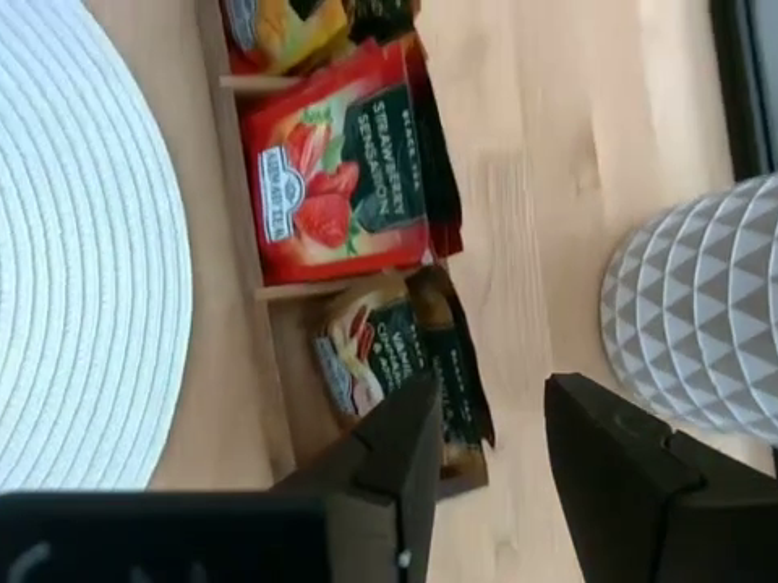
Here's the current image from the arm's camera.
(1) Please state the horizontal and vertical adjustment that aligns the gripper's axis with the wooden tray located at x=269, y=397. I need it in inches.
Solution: You'd move 3.3 inches left and 2.4 inches down.
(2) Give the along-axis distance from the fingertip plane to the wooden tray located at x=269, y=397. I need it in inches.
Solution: Roughly 3.7 inches.
